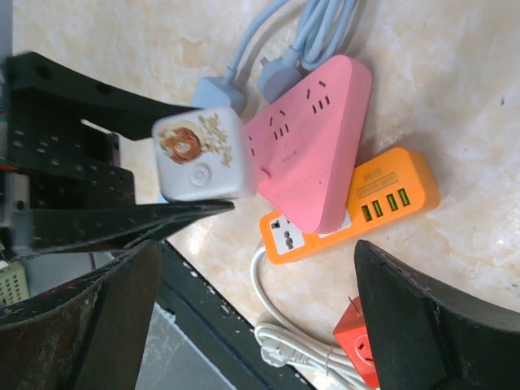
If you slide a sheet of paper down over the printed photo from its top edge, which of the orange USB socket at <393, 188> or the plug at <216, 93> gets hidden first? the plug
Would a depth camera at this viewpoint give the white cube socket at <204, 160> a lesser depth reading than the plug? yes
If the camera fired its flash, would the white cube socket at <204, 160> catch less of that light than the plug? no
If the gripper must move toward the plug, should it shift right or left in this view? left
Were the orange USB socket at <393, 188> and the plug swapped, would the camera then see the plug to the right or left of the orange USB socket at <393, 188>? right
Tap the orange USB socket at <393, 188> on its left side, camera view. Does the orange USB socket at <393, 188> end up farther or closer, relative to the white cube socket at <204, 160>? farther
